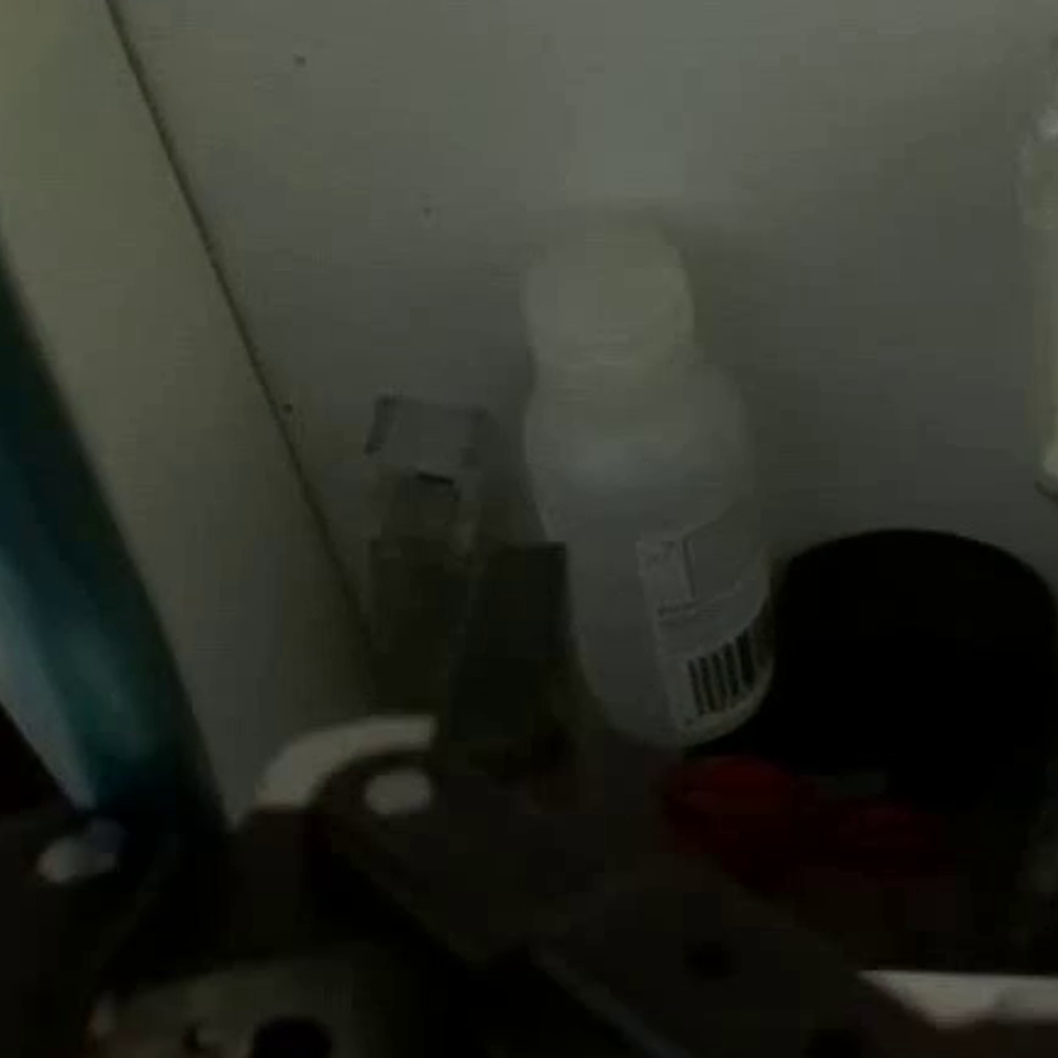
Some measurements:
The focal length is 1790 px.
**Question:** What width must the gripper clear to close on the smaller whitish bottle?
**Answer:** 3.2 cm

**Question:** How far back from the lens is the smaller whitish bottle?
**Answer:** 24.9 cm

